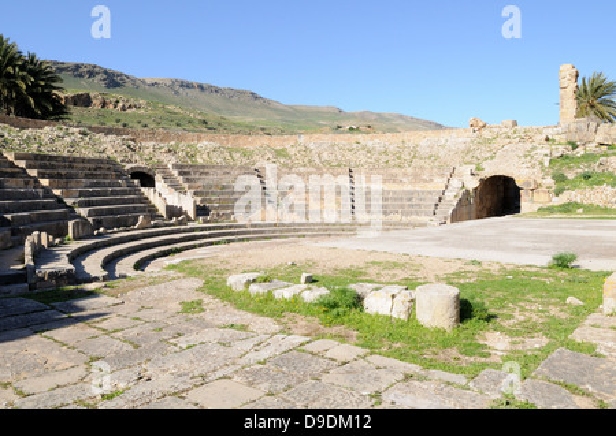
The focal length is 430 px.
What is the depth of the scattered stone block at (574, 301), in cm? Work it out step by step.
Endpoints: (565, 299), (584, 303)
True size: about 26.8 cm
Apparent size = sqrt((584 - 565)^2 + (303 - 299)^2) = 19 px
Depth = focal length * true size / apparent size = 430 * 26.8 / 19 = 606.5 cm
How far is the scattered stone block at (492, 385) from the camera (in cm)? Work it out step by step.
Endpoints: (469, 383), (510, 383)
True size: about 35.4 cm
Apparent size = 510 - 469 = 41 px
Depth = focal length * true size / apparent size = 430 * 35.4 / 41 = 371.3 cm
